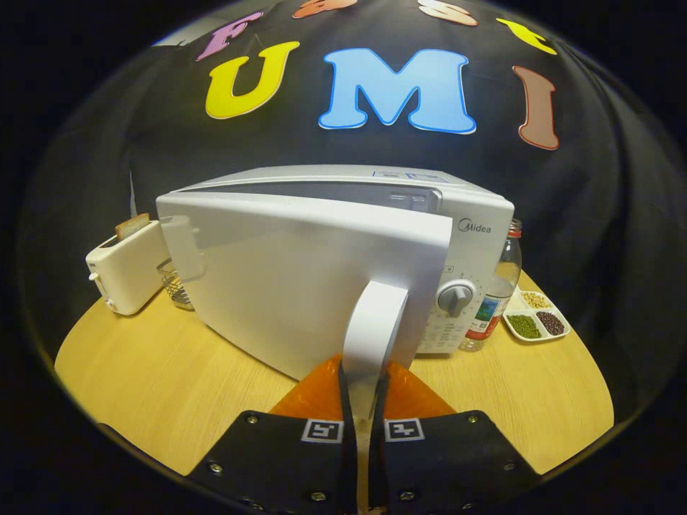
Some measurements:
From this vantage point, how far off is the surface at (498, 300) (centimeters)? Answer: I'd estimate 22.3 centimeters.
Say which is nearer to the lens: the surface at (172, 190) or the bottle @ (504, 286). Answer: That's the bottle @ (504, 286).
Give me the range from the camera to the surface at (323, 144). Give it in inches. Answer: I'd say 19.1 inches.
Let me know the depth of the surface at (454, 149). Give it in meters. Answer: Estimated at 0.414 meters.
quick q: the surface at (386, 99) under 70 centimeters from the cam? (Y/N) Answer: Y.
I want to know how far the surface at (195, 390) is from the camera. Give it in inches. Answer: Estimated at 8.5 inches.
